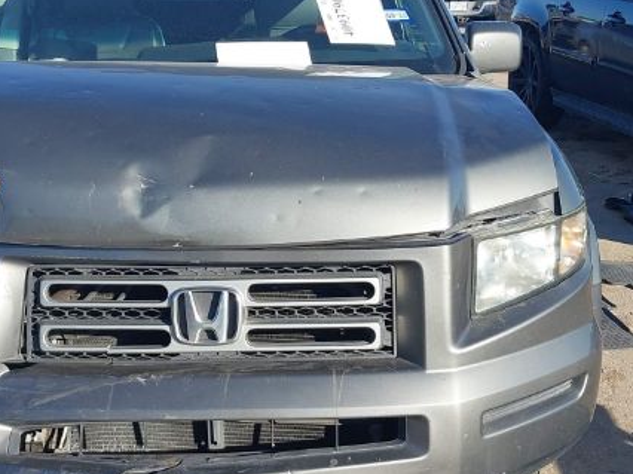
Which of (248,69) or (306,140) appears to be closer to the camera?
(306,140)

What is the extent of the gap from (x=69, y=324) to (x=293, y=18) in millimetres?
1736

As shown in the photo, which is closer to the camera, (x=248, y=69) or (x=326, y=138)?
(x=326, y=138)

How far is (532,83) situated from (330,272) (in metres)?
7.23

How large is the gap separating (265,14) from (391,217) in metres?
1.53

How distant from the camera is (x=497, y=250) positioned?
2.43 m

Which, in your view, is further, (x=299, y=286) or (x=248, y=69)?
(x=248, y=69)

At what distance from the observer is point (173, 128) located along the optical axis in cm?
246

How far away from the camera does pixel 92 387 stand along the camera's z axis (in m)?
2.16

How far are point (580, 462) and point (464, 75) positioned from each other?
54.2 inches

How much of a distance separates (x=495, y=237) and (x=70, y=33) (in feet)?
5.92

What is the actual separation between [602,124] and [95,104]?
5.93m

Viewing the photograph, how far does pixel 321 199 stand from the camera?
2.30 metres

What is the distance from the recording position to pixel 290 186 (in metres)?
2.31

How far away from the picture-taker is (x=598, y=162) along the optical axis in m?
8.03

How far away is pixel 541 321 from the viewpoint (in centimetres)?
243

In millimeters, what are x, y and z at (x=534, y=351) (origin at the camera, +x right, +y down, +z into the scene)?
(513, 271, 2400)

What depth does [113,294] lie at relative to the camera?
2318 mm

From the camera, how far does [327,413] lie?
2181 mm

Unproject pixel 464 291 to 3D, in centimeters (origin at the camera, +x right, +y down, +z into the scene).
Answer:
(34, 13, 234)

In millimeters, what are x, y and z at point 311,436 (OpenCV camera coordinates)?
(-13, 461, 2306)
